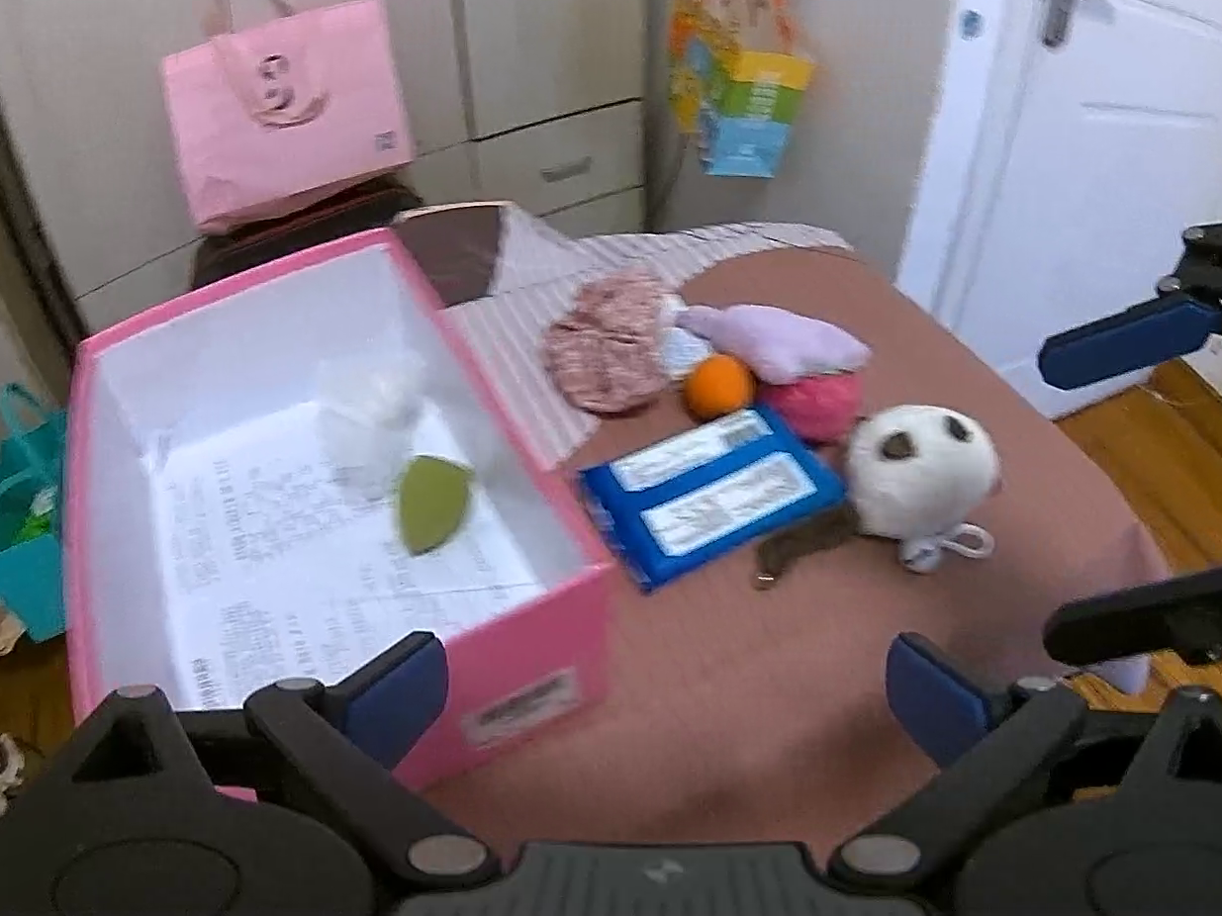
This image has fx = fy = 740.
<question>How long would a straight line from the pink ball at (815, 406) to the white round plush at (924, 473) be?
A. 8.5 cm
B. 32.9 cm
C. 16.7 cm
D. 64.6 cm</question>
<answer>A</answer>
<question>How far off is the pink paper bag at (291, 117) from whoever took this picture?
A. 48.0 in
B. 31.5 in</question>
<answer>B</answer>
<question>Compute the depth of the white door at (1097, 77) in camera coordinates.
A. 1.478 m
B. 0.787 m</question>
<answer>B</answer>
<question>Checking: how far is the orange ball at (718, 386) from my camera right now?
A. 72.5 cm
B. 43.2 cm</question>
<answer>B</answer>
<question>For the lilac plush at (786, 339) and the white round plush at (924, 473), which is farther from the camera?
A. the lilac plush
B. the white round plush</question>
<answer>A</answer>
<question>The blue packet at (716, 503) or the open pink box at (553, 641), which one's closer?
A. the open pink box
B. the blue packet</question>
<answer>A</answer>
